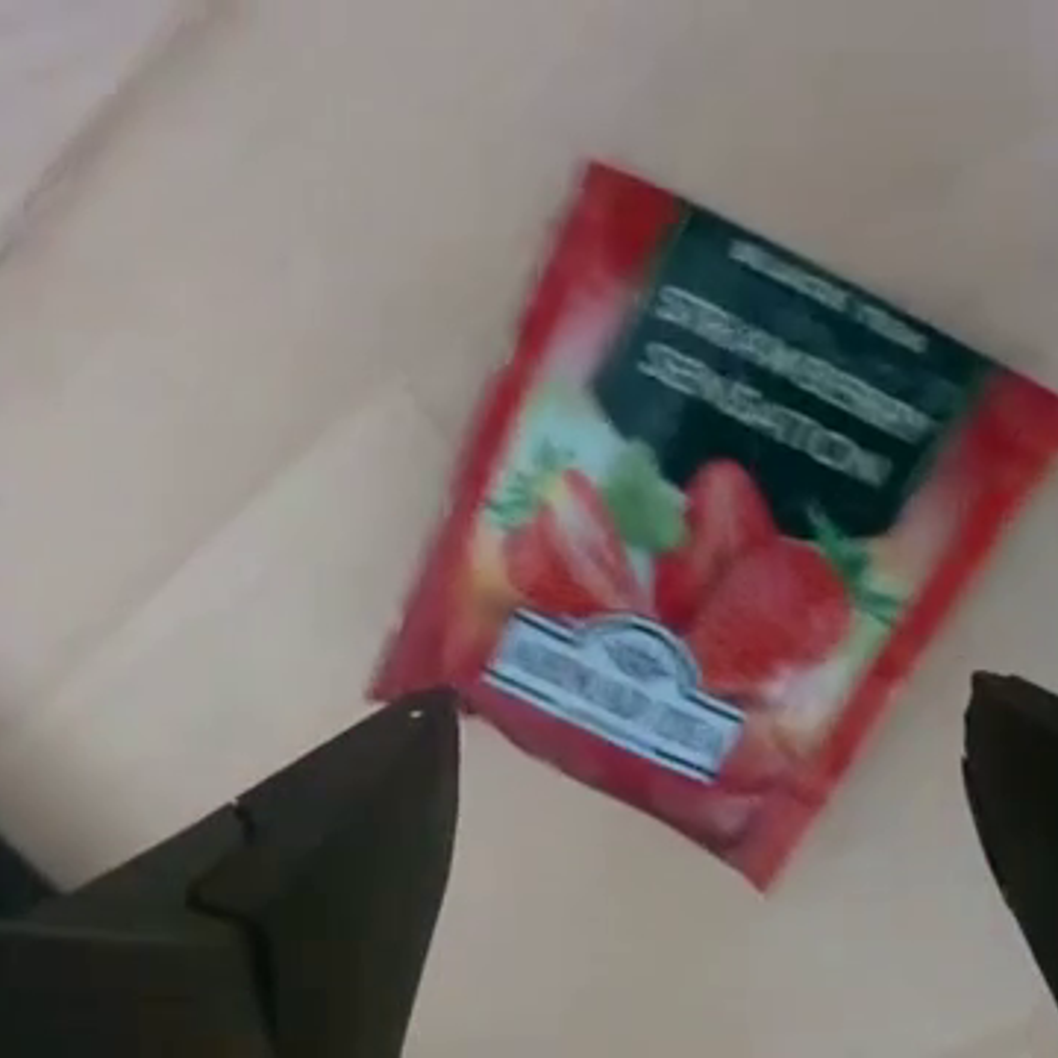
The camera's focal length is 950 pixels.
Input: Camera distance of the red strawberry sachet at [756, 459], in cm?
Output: Looks like 11.2 centimetres.
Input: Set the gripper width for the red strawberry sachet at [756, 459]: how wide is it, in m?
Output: roughly 0.062 metres
